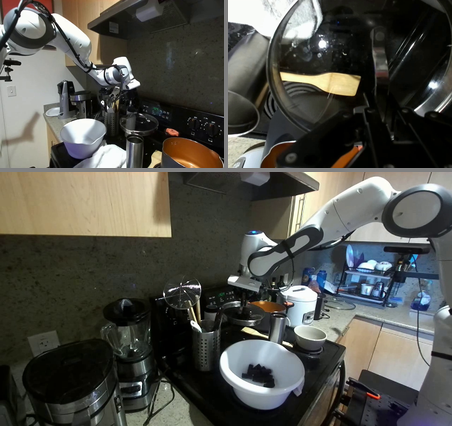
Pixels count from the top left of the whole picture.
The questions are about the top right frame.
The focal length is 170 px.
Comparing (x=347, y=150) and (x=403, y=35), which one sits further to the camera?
(x=403, y=35)

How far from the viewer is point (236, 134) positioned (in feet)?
0.753

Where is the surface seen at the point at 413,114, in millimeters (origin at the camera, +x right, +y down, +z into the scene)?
(53, 22, 121)

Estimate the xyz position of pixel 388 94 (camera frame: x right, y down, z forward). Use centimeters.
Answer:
(4.2, 0.9, 14.8)

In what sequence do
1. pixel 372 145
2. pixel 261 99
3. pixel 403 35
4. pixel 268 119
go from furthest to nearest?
pixel 268 119
pixel 403 35
pixel 261 99
pixel 372 145

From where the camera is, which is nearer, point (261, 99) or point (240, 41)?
point (261, 99)

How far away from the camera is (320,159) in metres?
0.085

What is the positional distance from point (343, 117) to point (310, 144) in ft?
0.104

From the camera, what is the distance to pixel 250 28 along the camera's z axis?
328mm

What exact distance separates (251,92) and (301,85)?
187 millimetres

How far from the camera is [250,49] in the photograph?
272mm

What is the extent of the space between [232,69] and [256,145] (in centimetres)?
44.4

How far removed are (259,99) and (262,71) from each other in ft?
0.160

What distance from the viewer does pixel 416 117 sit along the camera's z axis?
11.6 centimetres

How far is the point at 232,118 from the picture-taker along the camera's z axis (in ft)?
0.782

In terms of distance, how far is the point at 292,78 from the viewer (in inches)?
14.97

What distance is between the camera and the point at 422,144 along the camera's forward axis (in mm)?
84
